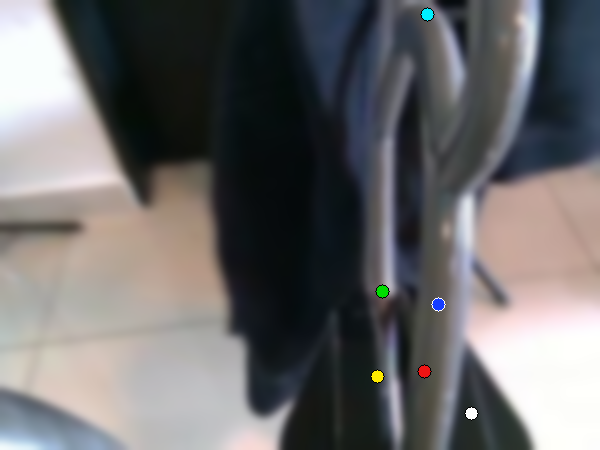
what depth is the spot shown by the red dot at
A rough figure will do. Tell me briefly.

It's about 64mm away.

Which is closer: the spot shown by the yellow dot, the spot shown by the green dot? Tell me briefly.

The spot shown by the yellow dot is the nearer one.

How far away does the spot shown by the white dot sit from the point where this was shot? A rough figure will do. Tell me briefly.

70mm.

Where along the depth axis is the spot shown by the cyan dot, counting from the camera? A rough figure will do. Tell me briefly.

Close to 68mm.

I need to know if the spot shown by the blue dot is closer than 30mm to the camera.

No

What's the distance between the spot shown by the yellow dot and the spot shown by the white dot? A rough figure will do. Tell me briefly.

Estimated: 13mm.

